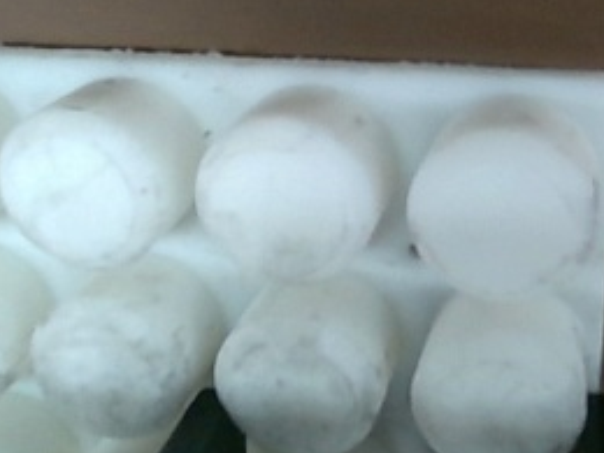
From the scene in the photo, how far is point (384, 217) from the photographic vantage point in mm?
147

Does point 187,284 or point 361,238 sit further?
point 187,284

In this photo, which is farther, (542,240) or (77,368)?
(77,368)

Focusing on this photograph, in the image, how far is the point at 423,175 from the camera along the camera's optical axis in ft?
0.422

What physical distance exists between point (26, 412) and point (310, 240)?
0.069m

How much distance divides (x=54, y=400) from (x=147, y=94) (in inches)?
2.13

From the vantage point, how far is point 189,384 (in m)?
0.160

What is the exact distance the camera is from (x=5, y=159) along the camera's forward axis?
0.486 feet

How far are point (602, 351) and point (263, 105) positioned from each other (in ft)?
0.237

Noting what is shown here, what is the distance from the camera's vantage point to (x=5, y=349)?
167 millimetres

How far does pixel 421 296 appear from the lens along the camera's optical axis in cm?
15.1

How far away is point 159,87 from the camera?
15.2 cm

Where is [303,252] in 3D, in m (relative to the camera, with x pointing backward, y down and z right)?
(-0.139, 0.004, 0.001)

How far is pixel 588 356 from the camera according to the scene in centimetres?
14.4

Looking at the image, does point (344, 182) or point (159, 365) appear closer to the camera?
point (344, 182)

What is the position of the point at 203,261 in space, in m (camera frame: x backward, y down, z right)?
(-0.161, 0.006, -0.016)

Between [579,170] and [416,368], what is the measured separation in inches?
1.64

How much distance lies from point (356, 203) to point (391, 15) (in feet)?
0.103

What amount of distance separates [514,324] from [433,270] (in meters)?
0.018

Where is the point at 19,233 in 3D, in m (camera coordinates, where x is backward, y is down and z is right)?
(-0.168, 0.001, -0.048)

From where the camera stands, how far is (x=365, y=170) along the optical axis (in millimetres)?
135
